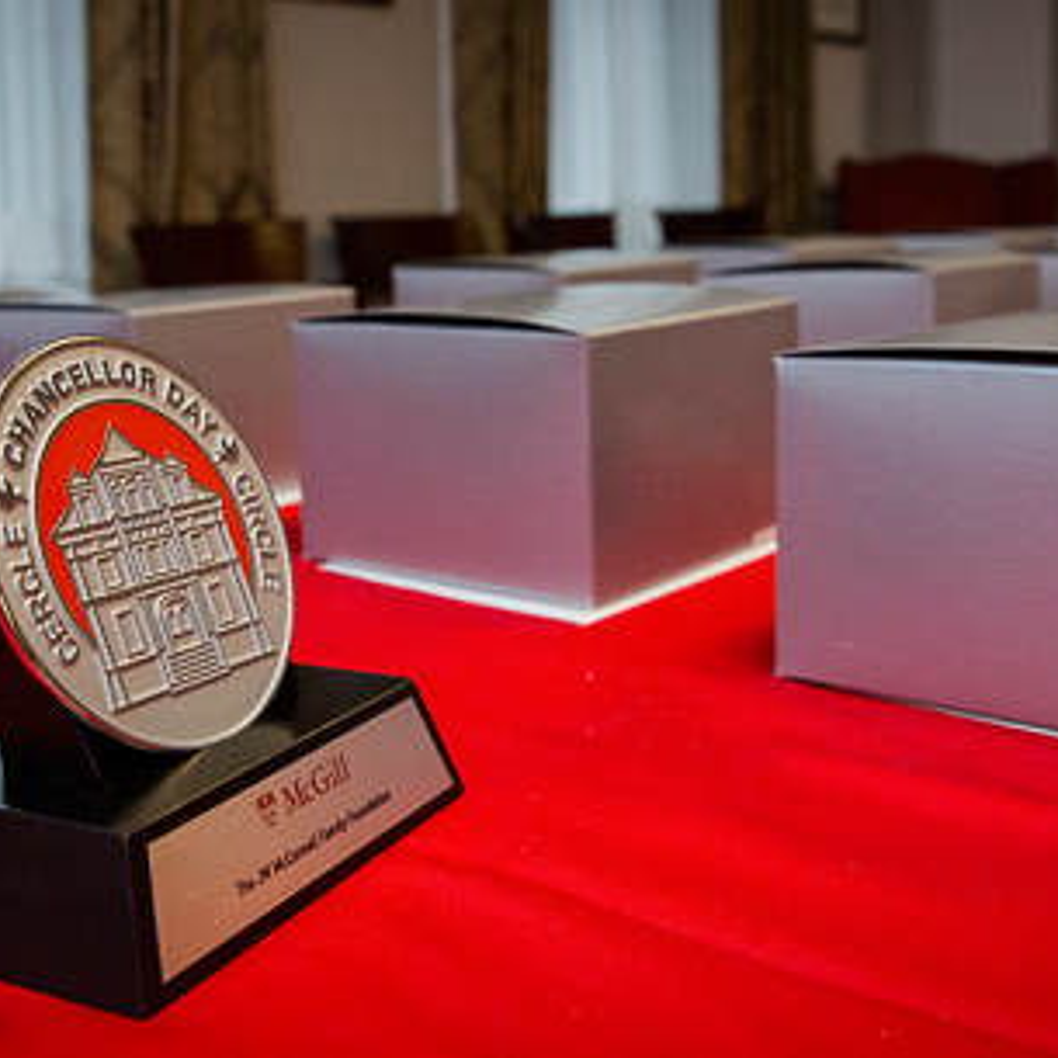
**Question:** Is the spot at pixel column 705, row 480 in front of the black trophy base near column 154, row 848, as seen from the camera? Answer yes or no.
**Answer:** No

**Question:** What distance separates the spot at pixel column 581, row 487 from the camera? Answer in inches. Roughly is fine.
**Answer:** Roughly 23in

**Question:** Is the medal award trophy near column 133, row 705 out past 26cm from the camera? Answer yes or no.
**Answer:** Yes

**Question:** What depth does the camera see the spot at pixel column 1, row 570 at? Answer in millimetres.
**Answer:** Roughly 339mm

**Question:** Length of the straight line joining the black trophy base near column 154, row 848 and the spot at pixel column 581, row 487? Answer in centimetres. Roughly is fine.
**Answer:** Roughly 27cm

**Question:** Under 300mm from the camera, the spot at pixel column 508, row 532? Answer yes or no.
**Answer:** No

